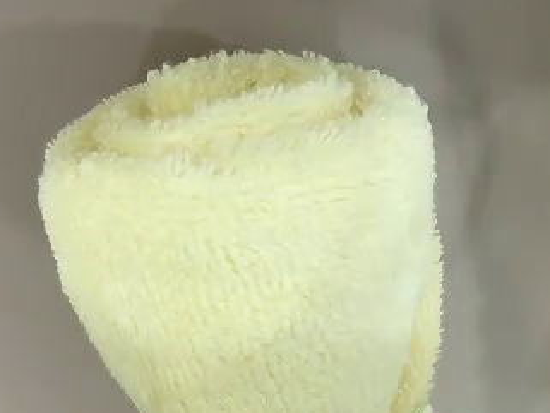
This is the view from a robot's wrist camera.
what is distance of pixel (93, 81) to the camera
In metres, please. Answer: 0.147
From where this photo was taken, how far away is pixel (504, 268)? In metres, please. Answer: 0.194
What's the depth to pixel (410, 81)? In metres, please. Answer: 0.167
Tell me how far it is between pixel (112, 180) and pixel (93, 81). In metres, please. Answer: 0.070
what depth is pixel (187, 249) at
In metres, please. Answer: 0.086
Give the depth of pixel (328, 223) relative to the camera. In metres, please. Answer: 0.088
